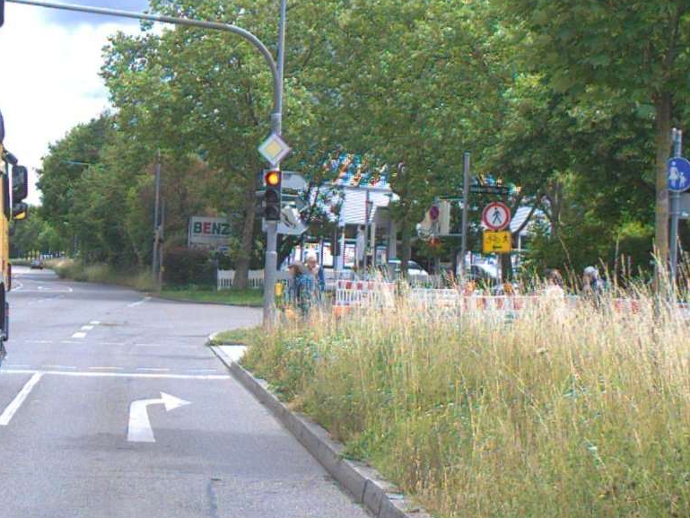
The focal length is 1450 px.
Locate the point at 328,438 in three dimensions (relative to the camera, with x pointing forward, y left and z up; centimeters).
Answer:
(1193, 13, -140)

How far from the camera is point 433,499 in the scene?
860 cm

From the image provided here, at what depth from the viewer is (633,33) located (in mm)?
12072

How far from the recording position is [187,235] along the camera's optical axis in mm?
76309

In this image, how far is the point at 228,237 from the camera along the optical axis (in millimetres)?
72129

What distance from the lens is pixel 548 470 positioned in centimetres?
742

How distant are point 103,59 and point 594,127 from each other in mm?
34045

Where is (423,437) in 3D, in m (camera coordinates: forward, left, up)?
(9.40, -0.49, -1.09)

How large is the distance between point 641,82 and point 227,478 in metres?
4.70

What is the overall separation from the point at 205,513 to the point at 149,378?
10878mm

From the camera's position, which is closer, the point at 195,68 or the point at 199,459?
the point at 199,459

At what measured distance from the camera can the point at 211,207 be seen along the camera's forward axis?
6943cm

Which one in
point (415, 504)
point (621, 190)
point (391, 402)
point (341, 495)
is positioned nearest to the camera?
point (415, 504)

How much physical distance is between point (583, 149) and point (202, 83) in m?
35.5

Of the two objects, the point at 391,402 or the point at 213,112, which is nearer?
the point at 391,402

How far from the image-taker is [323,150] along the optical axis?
61.6 meters

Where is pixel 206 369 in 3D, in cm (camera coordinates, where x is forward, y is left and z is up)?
(2232, 213, -162)

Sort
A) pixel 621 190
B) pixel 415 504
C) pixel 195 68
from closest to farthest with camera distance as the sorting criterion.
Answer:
pixel 415 504, pixel 621 190, pixel 195 68

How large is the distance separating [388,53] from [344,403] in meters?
48.7

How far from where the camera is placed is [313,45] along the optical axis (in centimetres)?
6107

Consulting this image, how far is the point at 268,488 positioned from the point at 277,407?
5.50 meters

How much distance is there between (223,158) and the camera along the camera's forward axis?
63.1 m

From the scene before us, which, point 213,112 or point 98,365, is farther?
point 213,112
